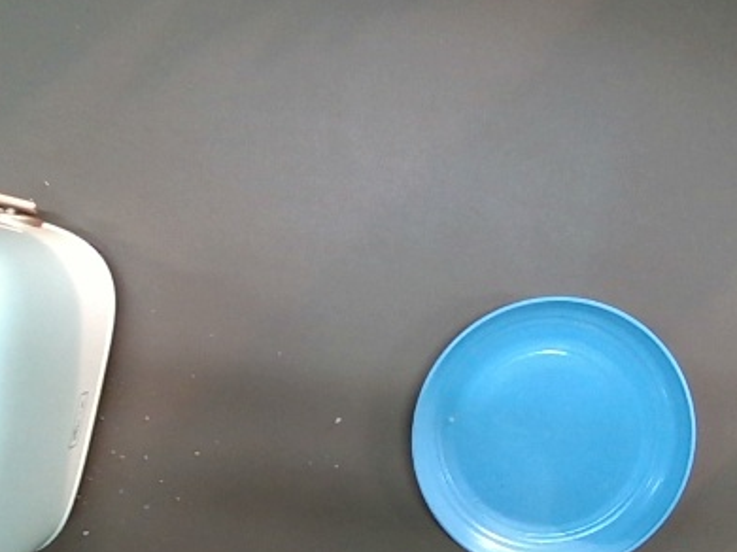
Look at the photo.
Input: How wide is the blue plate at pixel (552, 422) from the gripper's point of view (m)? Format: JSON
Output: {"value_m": 0.197}
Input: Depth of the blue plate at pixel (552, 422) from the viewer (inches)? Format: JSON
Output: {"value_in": 20.9}
